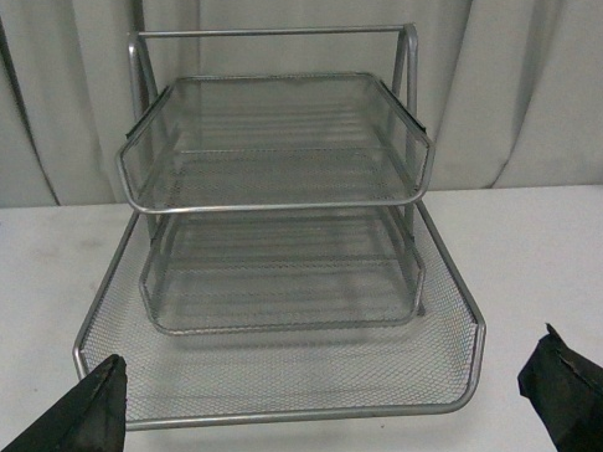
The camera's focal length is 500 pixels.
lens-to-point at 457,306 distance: 34.7 cm.
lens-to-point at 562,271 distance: 60.6 cm.
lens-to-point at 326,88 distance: 67.9 cm.
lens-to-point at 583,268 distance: 60.9 cm.
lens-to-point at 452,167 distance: 76.2 cm.
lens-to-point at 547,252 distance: 64.0 cm.
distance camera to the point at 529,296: 56.2 cm.
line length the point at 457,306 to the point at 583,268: 34.8 cm.
